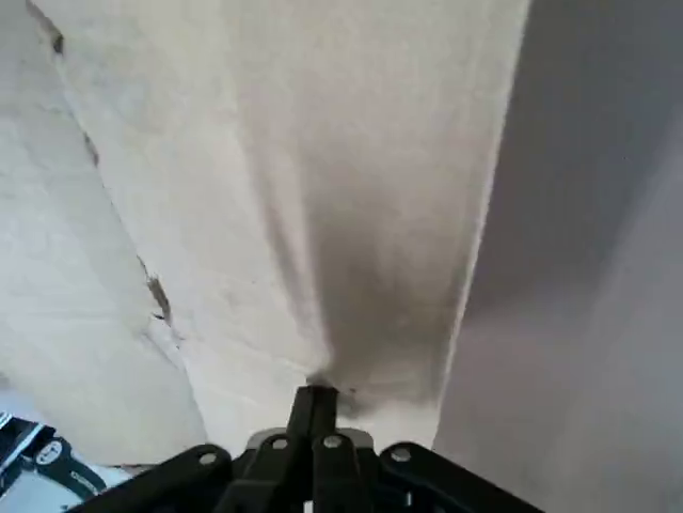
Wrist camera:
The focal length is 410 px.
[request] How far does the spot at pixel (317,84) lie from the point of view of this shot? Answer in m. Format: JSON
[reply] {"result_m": 0.157}
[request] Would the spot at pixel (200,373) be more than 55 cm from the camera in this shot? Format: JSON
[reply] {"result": false}
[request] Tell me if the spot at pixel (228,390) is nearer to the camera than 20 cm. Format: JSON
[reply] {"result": false}
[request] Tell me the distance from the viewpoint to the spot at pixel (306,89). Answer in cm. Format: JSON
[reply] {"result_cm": 15.8}
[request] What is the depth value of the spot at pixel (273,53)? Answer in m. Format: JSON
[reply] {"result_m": 0.156}
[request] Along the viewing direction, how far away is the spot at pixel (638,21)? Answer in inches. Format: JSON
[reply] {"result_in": 8.3}
